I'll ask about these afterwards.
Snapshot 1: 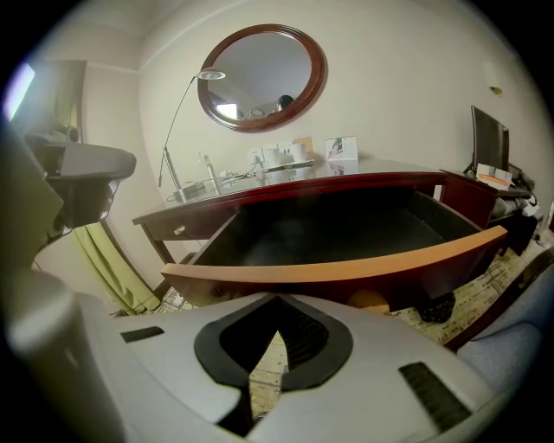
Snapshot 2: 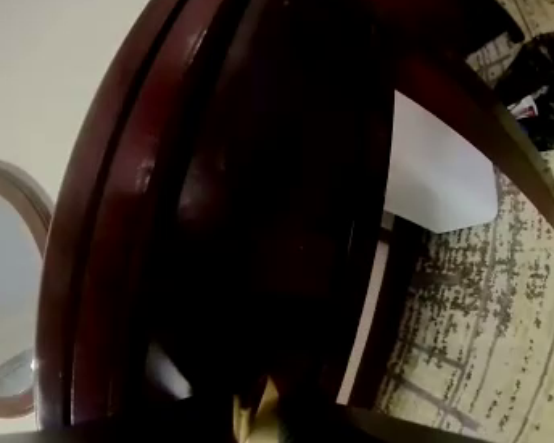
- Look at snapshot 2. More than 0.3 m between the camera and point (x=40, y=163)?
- yes
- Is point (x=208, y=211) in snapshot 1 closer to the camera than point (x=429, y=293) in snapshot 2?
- yes
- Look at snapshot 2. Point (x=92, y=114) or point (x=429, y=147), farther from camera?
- point (x=429, y=147)
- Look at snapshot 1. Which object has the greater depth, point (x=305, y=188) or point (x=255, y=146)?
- point (x=255, y=146)
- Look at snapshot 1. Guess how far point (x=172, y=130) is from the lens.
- about 0.730 m
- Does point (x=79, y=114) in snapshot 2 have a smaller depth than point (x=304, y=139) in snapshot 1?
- yes
